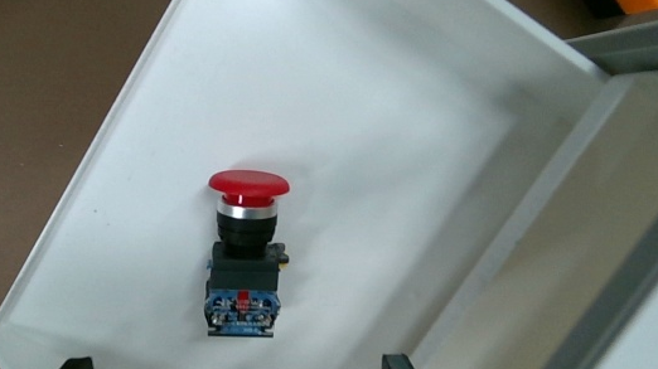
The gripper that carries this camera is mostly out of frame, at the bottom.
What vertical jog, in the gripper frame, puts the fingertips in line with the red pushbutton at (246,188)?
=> 52mm up
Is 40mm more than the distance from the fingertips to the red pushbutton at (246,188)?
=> No
